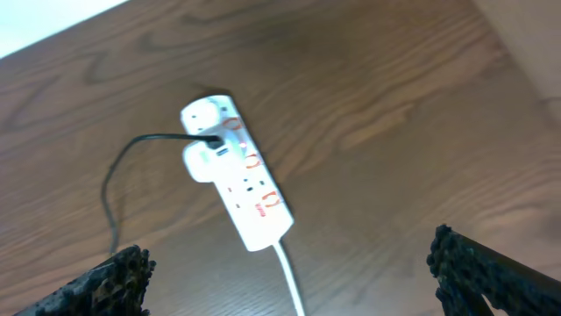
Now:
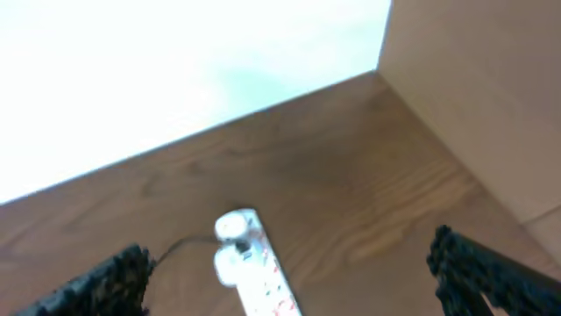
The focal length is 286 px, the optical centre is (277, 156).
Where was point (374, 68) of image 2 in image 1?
out of view
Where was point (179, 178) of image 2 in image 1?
[129, 58]
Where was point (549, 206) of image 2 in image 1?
out of view
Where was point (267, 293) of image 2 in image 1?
[249, 189]
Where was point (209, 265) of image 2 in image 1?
[178, 162]
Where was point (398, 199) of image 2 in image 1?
[404, 75]
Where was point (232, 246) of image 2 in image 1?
[203, 141]
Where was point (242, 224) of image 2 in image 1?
[214, 115]
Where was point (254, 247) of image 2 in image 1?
[229, 141]
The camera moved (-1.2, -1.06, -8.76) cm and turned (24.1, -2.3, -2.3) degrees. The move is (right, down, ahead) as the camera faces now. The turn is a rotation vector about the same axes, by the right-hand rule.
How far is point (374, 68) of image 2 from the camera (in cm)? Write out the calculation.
Same point in image 1: out of view, so can't triangulate
Estimated depth: about 66.4 cm
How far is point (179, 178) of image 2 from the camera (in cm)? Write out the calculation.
Same point in image 1: (129, 58)
Lens distortion: small
With the camera's turn undone = (129, 58) rotated by (-24.1, 2.3, 2.3) degrees = (152, 177)
Parallax in x = 152 - 179 = -27 px
Pixels from centre = 152 - 277 = -125 px
Depth = (focal length * move right - pixels from centre * move ahead) / parallax = (286 * (-1.2) - (-125) * (-8.76)) / (-27) = (-343.2 - 1095) / (-27) = -1438.2 / (-27) = 53.3 cm
